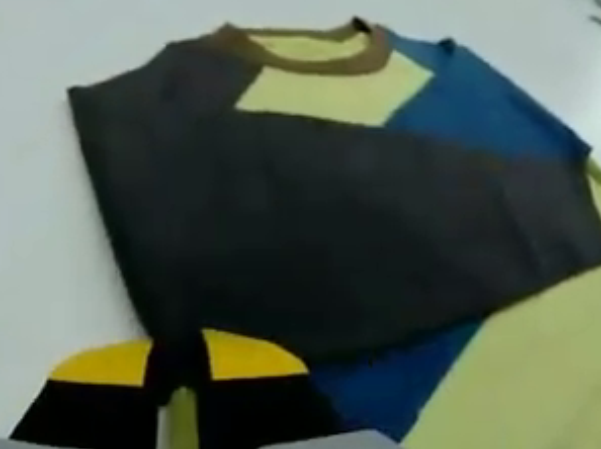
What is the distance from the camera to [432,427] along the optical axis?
13.6 cm

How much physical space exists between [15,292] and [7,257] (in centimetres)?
1.5

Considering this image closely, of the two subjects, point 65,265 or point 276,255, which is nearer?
point 65,265

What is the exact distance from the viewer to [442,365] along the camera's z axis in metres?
0.151

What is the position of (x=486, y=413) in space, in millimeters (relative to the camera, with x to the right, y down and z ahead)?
(76, 74, 144)

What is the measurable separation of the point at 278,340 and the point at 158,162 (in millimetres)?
88

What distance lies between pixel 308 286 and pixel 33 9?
10.64 inches

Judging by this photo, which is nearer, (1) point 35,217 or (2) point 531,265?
(1) point 35,217

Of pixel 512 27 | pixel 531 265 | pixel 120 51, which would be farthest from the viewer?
pixel 512 27

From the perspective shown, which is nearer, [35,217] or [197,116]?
[35,217]

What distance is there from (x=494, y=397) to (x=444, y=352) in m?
0.031

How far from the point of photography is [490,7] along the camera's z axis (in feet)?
1.749

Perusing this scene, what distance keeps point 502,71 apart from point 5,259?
41.2 cm

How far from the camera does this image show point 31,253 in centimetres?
13.1

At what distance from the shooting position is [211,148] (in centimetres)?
18.4

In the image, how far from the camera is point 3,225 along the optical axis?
133mm

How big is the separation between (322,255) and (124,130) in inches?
4.03

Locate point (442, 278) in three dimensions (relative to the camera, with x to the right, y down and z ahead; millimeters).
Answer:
(60, 24, 174)

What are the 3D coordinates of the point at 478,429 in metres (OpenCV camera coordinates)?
(0.071, 0.078, 0.139)

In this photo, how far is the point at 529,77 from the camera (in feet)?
1.241

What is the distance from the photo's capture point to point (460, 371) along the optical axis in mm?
153

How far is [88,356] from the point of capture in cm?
8.8

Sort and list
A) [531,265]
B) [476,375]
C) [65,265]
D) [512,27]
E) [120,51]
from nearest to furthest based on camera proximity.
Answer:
[65,265]
[476,375]
[531,265]
[120,51]
[512,27]
